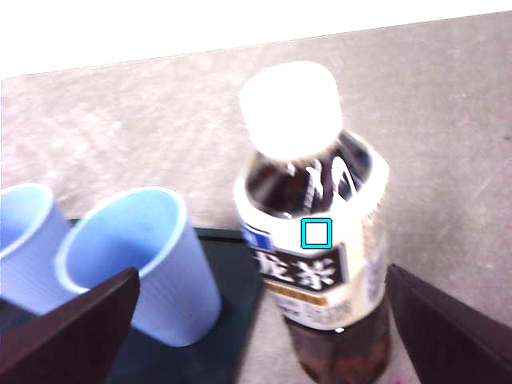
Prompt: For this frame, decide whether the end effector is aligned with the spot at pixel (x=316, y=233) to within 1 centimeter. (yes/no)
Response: no

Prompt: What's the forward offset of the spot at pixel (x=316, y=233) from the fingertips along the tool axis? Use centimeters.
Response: 0.9 centimeters

